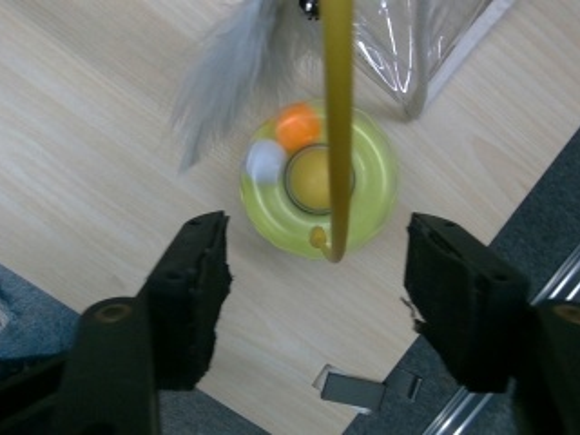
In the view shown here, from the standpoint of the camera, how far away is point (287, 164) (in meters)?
0.21

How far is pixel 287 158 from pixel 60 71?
156mm

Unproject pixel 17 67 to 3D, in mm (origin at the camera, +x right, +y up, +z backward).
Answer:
(-168, 92, -237)

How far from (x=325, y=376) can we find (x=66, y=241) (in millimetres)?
200

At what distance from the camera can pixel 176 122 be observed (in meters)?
0.25

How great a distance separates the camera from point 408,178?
271 mm

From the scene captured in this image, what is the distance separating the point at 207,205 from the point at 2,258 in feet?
0.45

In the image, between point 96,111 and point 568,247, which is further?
point 568,247

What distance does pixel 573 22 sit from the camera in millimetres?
268

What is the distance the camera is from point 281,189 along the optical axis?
0.21m

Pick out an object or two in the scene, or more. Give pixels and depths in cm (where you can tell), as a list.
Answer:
- yellow-green ring toy (370, 182)
- grey feather tuft (225, 55): 24.7 cm
- small metal clip (361, 388): 28.5 cm
- white ball (265, 162): 20.9 cm
- yellow stick (339, 109)
- orange ball (298, 125): 20.8 cm

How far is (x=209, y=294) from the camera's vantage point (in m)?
0.08

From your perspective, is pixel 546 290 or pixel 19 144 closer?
pixel 19 144

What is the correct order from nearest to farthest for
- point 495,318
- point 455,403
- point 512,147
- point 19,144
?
point 495,318 → point 19,144 → point 512,147 → point 455,403

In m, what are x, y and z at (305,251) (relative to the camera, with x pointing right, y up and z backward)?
(0.008, -0.019, -0.221)

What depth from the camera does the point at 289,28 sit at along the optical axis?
24.7 centimetres

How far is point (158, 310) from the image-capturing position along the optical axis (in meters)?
0.07
